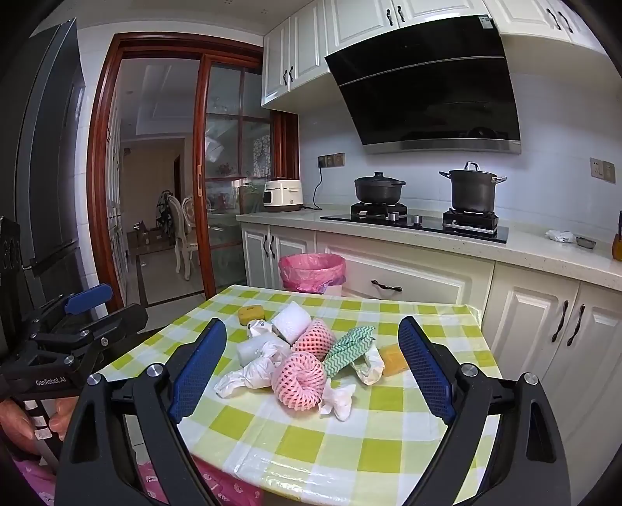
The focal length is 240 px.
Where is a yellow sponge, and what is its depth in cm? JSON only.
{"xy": [247, 313], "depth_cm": 59.1}
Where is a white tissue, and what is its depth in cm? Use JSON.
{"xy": [292, 320], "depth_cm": 46.8}
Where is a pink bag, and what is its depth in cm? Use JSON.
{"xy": [310, 273], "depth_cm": 79.3}
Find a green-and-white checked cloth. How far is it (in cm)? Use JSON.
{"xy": [370, 459], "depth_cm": 22.8}
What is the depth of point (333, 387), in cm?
37.6
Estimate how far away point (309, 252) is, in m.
1.13
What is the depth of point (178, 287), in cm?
243.8
